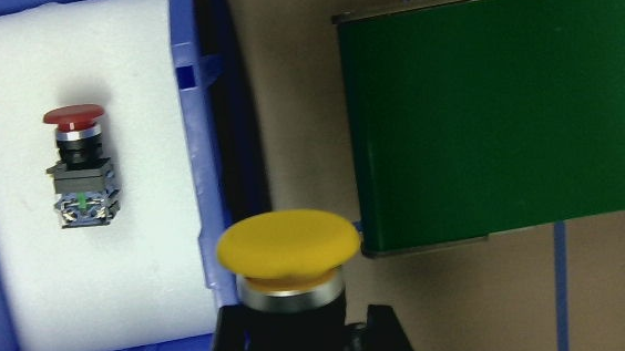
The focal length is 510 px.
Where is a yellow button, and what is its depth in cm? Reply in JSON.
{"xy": [288, 247], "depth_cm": 14.9}
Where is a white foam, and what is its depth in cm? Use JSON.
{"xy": [89, 291], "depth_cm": 37.9}
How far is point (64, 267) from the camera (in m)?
0.375
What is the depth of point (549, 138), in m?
0.329
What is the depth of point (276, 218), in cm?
16.8
